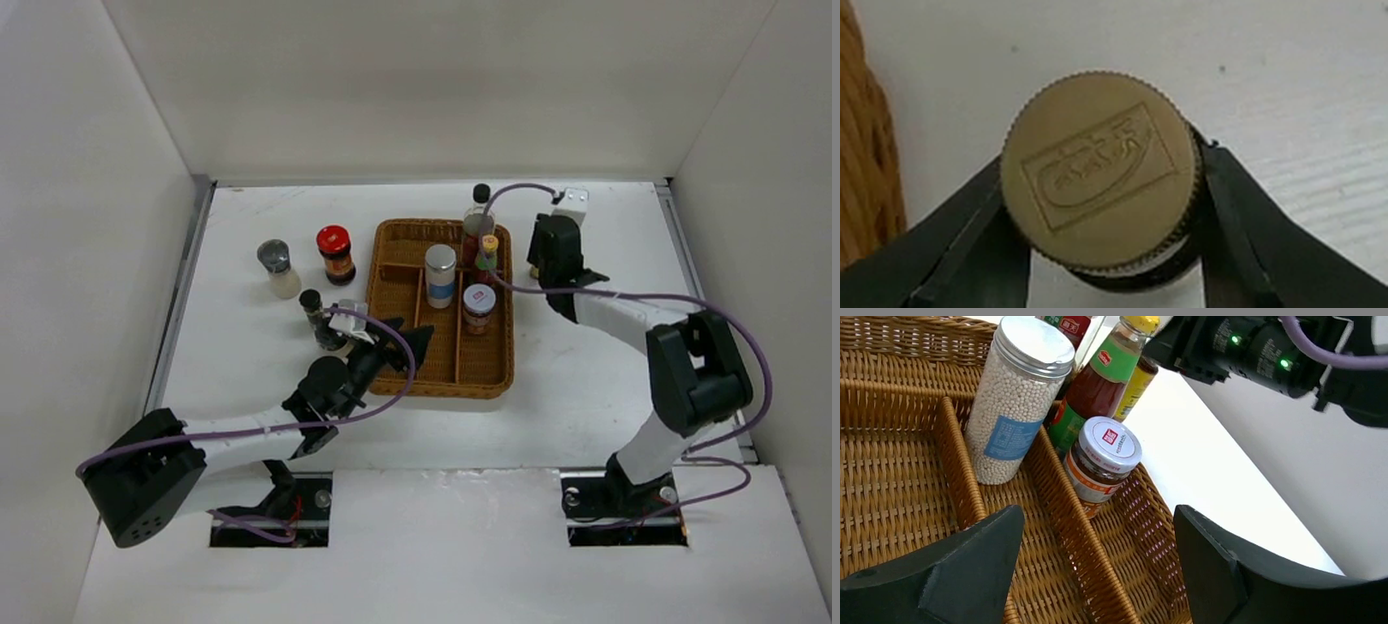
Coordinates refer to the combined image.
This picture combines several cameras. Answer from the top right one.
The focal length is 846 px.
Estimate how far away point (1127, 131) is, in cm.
11.6
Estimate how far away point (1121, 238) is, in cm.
11.1
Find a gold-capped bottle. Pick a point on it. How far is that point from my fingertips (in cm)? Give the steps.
Where the fingertips would meet: pixel (1115, 170), depth ≈ 14.9 cm
Gold-capped bottle: pixel (1100, 159), depth ≈ 11.5 cm
Forward = object depth − fingertip depth = 11.5 − 14.9 = -3.4 cm
Right of the fingertips ≈ -0.1 cm
Down from the fingertips ≈ -0.6 cm
Straight-line distance = √(forward² + right² + down²) = √((-3.4)² + (-0.1)² + (-0.6)²) = 3.5 cm
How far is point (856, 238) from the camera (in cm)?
20.5
